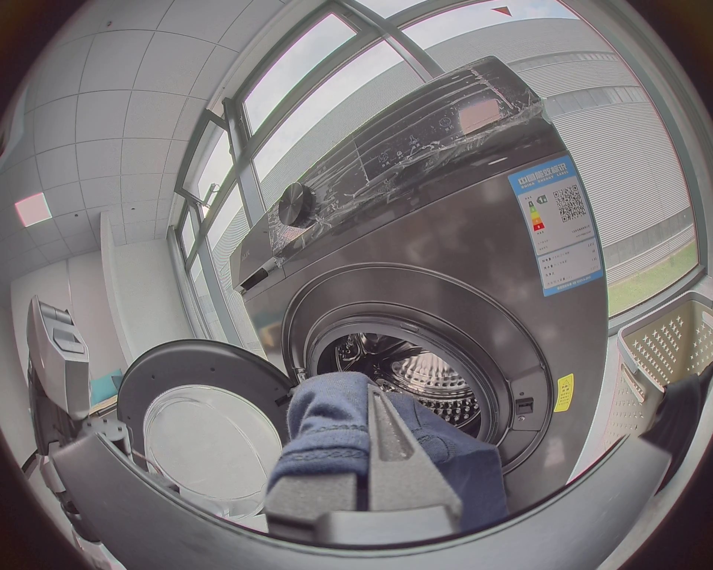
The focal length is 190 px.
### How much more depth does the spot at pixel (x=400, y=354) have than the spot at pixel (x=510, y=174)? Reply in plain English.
Something like 18.1 in.

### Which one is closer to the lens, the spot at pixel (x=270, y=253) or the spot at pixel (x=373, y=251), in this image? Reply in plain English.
Should be the spot at pixel (x=373, y=251).

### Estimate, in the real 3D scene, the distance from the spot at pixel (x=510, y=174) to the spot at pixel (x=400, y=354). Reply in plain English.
About 21.9 in.

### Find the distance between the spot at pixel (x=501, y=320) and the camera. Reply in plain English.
Around 6.3 in.

